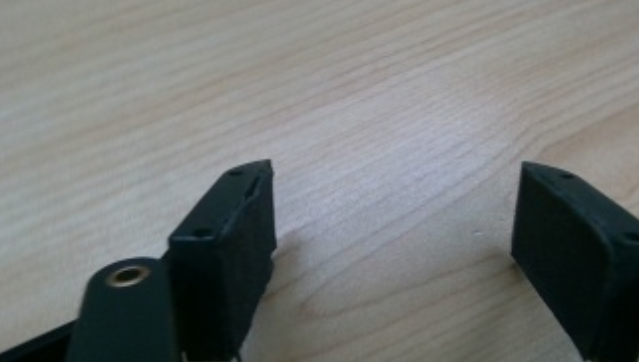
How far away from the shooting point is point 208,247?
68mm

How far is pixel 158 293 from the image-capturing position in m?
0.064

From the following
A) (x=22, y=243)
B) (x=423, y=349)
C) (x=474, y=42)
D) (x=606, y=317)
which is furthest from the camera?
(x=474, y=42)

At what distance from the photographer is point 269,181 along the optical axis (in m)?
0.092

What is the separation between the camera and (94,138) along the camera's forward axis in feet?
0.445

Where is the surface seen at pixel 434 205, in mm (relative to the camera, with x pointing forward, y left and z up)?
(116, -31, -7)

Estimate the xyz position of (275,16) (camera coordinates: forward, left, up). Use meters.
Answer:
(0.155, 0.016, 0.059)

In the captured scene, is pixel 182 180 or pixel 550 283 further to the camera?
pixel 182 180

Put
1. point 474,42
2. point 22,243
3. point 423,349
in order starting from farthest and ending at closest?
point 474,42
point 22,243
point 423,349

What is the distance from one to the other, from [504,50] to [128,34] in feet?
0.430

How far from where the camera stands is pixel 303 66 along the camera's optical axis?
0.469 feet

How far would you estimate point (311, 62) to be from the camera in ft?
0.471

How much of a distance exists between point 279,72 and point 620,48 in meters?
0.115

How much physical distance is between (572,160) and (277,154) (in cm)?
8.5

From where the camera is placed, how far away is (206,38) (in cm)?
15.2

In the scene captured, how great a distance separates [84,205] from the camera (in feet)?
0.410

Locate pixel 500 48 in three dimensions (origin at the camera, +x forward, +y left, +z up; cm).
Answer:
(14.0, -6.1, 4.5)

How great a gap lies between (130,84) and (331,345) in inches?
4.11

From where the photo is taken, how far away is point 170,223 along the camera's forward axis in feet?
0.394

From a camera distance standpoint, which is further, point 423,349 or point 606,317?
point 423,349

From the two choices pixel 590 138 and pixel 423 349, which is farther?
pixel 590 138

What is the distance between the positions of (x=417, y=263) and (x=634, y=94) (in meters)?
0.090

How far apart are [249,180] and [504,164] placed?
0.074m
